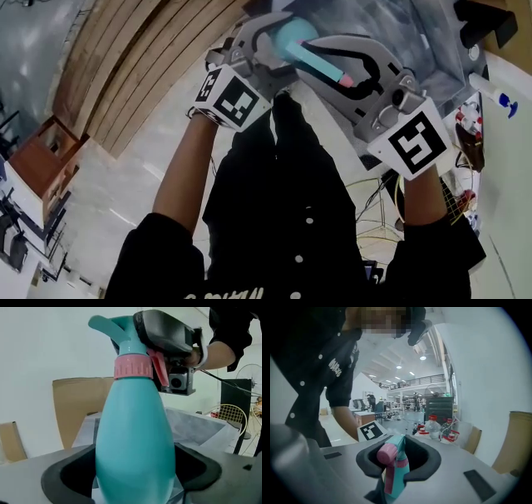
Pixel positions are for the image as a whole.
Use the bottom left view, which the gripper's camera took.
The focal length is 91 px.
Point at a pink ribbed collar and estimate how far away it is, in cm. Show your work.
Position in the image: (134, 367)
Opposite edges: (114, 367), (151, 366)
Apparent span = √((151 - 114)² + (367 - 366)²) = 37 px
Actual span ≈ 3.6 cm
Distance from the camera = focal length · actual span / apparent span = 91 · 3.6 / 37 = 8.9 cm
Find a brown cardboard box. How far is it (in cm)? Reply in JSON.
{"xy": [75, 409], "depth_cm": 48.8}
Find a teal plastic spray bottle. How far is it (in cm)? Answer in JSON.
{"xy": [135, 452], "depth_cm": 6.3}
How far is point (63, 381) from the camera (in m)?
0.45
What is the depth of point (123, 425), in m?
0.07
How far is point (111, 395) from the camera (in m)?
0.09
